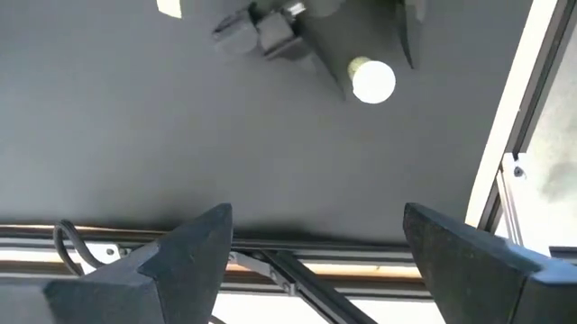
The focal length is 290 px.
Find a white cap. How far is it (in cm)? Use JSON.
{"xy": [373, 76], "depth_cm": 18.8}
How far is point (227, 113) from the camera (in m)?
0.263
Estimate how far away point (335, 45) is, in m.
0.234
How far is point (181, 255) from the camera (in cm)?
6.7
